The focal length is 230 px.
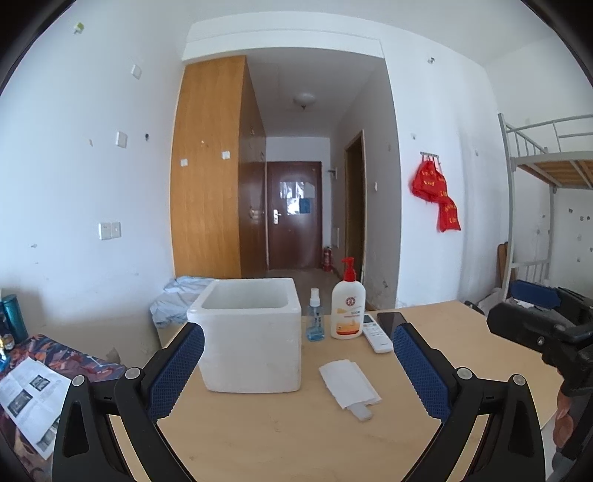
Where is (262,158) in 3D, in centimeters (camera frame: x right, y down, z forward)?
(-56.8, -158.4, 336.0)

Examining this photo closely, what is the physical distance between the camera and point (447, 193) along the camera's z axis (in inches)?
61.00

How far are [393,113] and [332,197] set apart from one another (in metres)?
2.531

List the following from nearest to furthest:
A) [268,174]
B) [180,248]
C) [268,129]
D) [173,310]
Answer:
[173,310], [180,248], [268,129], [268,174]

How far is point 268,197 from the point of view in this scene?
412.2 cm

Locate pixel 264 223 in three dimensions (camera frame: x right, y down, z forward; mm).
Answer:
(-580, -601, 3943)

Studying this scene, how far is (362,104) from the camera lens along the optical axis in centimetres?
213.7

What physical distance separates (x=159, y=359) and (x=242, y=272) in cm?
180.7

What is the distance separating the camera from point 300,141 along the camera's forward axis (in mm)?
3964

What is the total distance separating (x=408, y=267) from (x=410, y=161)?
0.875m

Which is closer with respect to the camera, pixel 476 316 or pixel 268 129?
pixel 476 316

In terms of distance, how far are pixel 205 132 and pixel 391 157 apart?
1.563 meters

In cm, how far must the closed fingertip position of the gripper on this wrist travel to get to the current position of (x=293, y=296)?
25.0

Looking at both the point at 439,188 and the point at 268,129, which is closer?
the point at 439,188

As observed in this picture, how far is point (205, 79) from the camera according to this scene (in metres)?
1.423

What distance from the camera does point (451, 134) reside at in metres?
1.528

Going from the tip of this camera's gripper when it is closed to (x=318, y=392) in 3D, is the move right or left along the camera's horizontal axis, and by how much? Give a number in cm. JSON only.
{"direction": "right", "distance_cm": 3.7}

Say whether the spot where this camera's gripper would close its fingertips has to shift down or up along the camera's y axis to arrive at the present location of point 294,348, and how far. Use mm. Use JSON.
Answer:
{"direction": "down", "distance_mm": 104}

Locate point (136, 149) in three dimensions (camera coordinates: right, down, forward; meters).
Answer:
(-1.027, -0.686, 1.057)

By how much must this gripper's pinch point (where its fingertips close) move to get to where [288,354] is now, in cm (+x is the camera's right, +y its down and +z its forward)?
(-1.4, 11.5, 20.2)

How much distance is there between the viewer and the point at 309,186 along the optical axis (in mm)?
4131

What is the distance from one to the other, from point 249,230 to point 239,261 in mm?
589

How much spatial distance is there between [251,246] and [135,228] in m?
1.326

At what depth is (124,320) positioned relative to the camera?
1003mm

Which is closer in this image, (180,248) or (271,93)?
(180,248)

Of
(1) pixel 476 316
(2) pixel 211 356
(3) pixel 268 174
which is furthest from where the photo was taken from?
(3) pixel 268 174

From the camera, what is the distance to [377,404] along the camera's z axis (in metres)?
0.305
